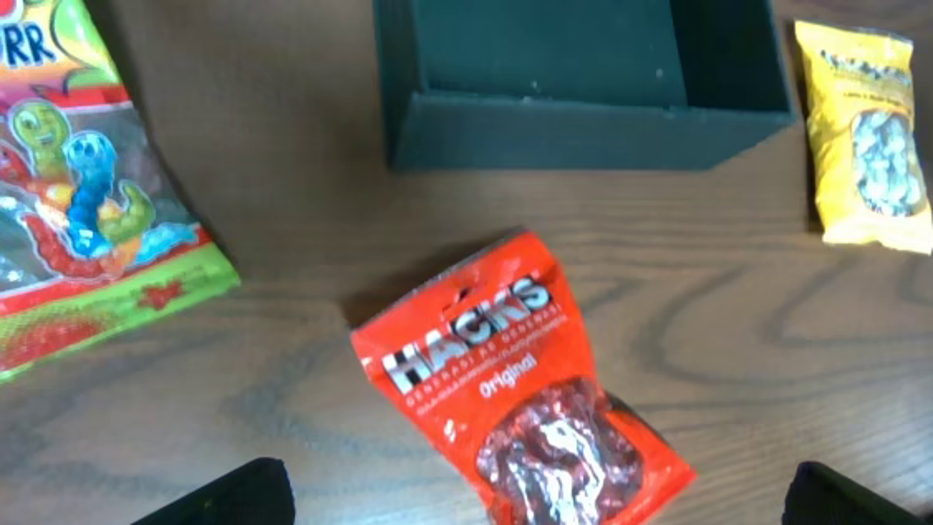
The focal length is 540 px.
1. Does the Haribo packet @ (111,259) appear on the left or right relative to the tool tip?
left
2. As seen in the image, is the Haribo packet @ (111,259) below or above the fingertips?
above
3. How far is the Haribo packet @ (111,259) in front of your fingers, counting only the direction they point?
12 cm
